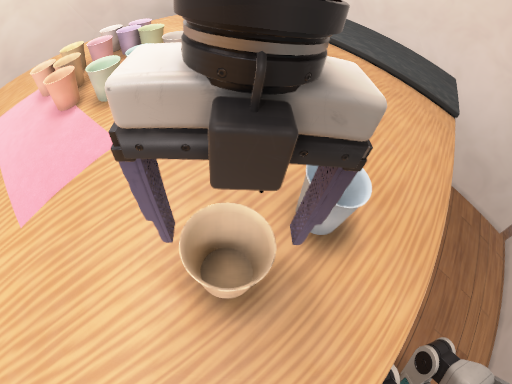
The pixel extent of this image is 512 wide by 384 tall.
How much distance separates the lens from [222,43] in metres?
0.067

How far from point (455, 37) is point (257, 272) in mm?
1915

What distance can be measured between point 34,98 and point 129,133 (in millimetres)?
747

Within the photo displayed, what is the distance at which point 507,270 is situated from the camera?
3.564 ft

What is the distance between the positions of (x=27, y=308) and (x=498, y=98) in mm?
2299

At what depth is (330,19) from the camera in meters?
0.060

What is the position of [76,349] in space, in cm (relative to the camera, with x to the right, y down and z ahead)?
(-21.2, 18.6, 18.1)

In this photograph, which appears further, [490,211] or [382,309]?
[490,211]

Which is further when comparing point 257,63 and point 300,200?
point 300,200

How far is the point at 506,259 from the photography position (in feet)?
3.829

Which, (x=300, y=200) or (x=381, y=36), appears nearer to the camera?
(x=300, y=200)

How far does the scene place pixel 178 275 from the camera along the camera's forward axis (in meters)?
0.263

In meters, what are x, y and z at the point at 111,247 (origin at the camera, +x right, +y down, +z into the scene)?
(-0.190, 0.073, 0.268)

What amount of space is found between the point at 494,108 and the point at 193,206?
2.015 meters

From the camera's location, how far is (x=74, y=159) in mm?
343

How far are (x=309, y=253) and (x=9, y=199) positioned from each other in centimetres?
53.1

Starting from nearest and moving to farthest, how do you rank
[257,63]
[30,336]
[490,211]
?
[257,63]
[30,336]
[490,211]

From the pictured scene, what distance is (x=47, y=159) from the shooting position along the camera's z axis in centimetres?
33.5

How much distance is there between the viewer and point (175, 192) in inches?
13.08

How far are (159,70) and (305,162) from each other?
3.30 inches

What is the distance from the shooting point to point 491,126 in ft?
3.587

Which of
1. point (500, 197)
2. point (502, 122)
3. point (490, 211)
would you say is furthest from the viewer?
point (490, 211)

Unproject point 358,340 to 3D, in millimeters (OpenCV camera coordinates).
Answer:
(126, 183, 235)
